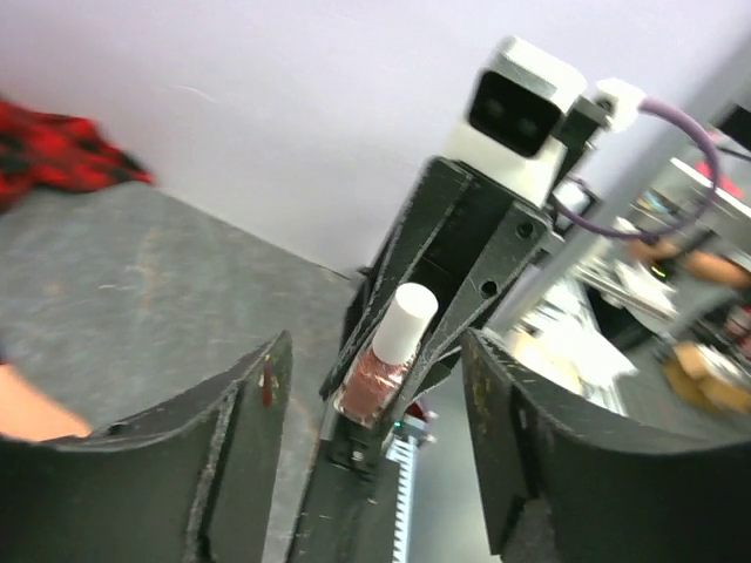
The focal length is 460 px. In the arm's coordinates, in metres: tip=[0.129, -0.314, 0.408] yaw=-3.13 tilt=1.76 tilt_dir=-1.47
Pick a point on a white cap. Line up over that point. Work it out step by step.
White cap: pixel (413, 307)
Spot straight below the gripper: below the image
Offset right in the image ≈ 0.009 m
Offset up in the image ≈ 0.011 m
Image right, in the arm's axes = (cos(yaw), sin(yaw)) = (cos(-3.13), sin(-3.13)) = (-1.000, -0.012)
Image up, in the arm's axes = (-sin(yaw), cos(yaw)) = (0.012, -1.000)
Move = offset right · image right + offset up · image up = 0.009 · (-1.000, -0.012) + 0.011 · (0.012, -1.000) = (-0.009, -0.011) m
Goal = tip + move = (0.129, -0.314) + (-0.009, -0.011) = (0.120, -0.325) m
Length of the move = √((-0.009)² + (-0.011)²) = 0.014 m
Lined up before the move (within 0.02 m)? 0.014 < 0.02, so yes
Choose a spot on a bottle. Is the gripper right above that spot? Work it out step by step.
Bottle: pixel (373, 378)
Spot straight below the gripper: below the image
Offset right in the image ≈ 0.011 m
Offset up in the image ≈ 0.009 m
Image right, in the arm's axes = (cos(yaw), sin(yaw)) = (cos(-3.13), sin(-3.13)) = (-1.000, -0.012)
Image up, in the arm's axes = (-sin(yaw), cos(yaw)) = (0.012, -1.000)
Move = offset right · image right + offset up · image up = 0.011 · (-1.000, -0.012) + 0.009 · (0.012, -1.000) = (-0.011, -0.009) m
Goal = tip + move = (0.129, -0.314) + (-0.011, -0.009) = (0.118, -0.323) m
Length of the move = √((-0.011)² + (-0.009)²) = 0.014 m
Lined up (within 0.02 m)? 0.014 < 0.02, so yes
